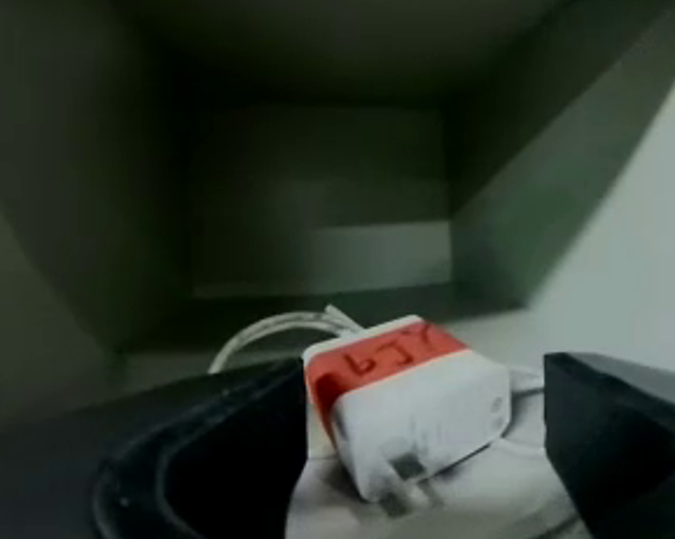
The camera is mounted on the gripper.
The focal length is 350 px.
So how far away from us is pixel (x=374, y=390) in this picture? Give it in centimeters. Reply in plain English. Seen from the camera, pixel (x=374, y=390) lies at a depth of 10.7 cm.
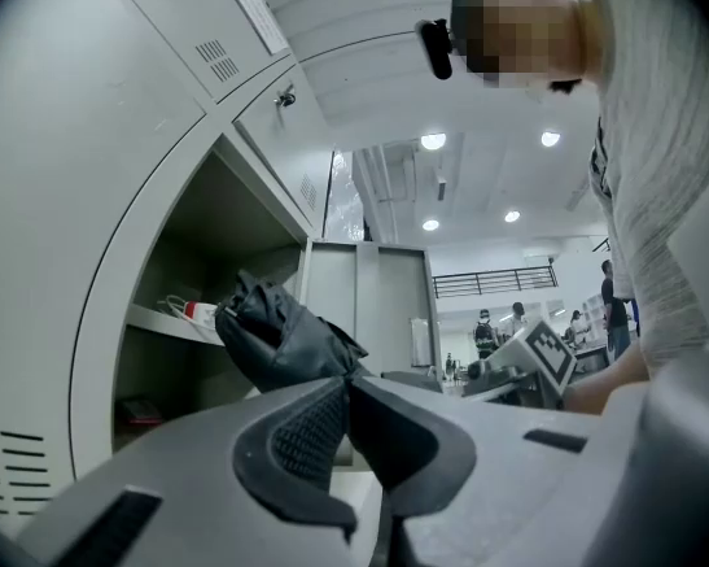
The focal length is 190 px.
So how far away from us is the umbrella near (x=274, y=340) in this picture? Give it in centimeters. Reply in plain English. Seen from the camera, the umbrella near (x=274, y=340) lies at a depth of 13.4 cm.
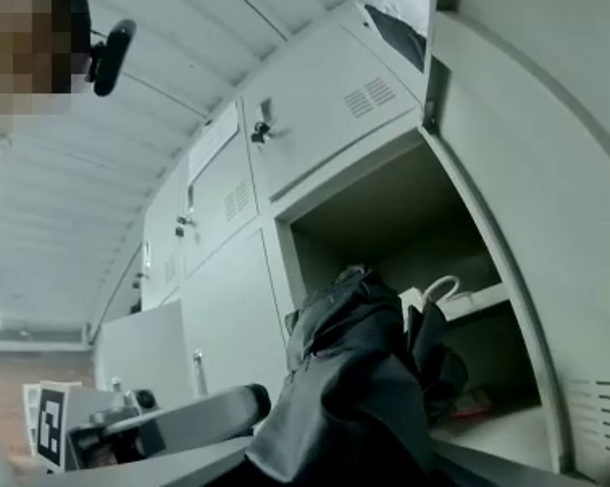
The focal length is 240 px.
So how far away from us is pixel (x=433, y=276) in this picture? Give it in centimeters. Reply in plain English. Seen from the camera, pixel (x=433, y=276) lies at a depth of 58.8 cm.
